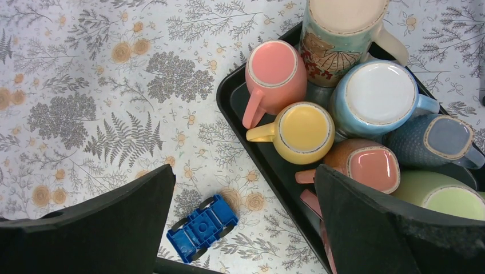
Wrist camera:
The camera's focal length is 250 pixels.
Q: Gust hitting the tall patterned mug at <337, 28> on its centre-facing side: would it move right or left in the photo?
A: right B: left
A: A
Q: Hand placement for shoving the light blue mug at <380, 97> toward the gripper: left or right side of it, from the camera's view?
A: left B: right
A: B
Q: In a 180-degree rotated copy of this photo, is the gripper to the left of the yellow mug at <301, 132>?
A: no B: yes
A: A
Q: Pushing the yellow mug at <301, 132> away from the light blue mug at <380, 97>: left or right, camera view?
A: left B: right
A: A
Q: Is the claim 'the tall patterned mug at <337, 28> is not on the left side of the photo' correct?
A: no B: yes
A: B
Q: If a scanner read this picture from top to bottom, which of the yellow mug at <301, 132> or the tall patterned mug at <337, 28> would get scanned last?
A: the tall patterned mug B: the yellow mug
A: B
